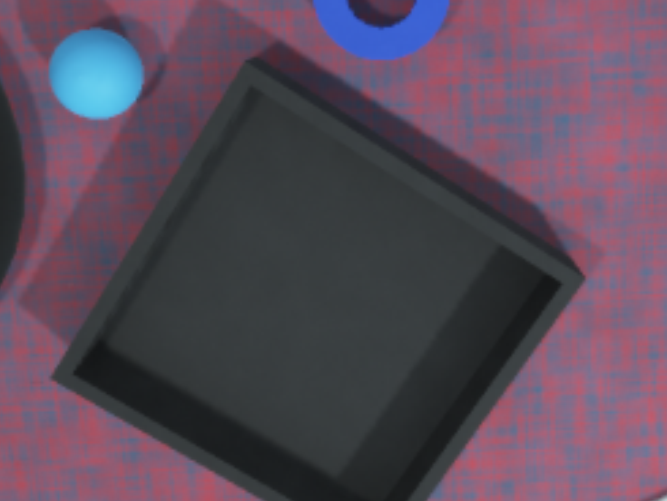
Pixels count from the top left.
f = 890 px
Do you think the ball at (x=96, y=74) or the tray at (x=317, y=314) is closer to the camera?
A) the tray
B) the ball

B

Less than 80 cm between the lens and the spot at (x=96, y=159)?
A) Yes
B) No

A

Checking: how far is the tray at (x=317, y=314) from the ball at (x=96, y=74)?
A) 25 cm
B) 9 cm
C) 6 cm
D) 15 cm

D

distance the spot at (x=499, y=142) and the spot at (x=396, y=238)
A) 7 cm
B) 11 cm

A

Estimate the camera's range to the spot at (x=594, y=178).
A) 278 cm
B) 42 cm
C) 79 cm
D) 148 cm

B

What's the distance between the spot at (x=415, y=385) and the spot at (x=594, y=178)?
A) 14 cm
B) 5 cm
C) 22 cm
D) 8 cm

A

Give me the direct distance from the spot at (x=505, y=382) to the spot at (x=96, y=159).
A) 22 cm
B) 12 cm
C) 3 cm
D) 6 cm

A

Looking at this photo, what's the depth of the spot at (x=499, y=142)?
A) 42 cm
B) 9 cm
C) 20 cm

A

